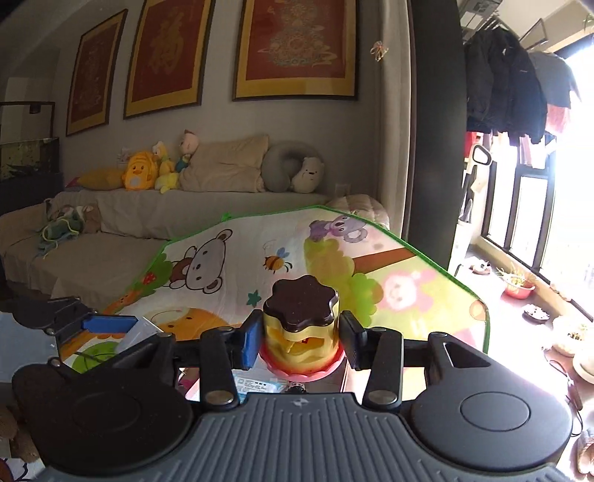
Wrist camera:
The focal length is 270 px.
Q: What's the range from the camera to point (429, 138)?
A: 0.88 meters
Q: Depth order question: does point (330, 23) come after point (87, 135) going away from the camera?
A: no
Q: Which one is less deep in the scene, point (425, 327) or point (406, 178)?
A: point (425, 327)
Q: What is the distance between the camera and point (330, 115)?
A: 1.31 meters
